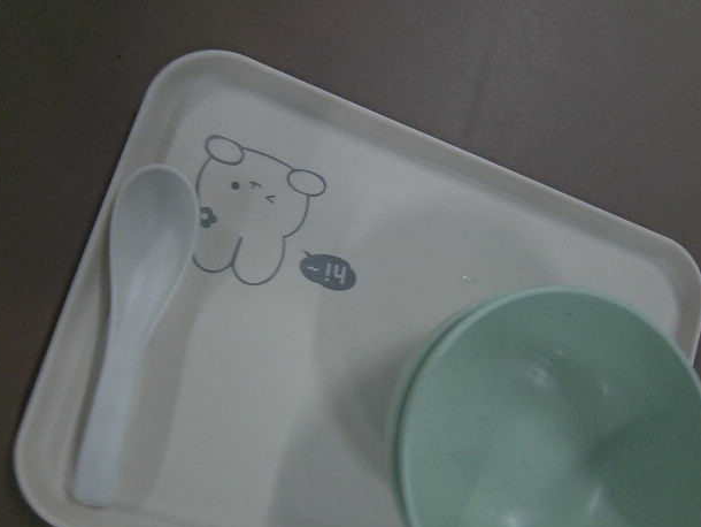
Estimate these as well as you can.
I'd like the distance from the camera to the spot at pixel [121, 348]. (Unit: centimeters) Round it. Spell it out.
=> Twenty-three centimetres.
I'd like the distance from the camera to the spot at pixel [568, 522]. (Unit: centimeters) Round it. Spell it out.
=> Twenty-six centimetres.
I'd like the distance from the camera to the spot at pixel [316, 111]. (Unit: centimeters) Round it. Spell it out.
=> Twenty-six centimetres.
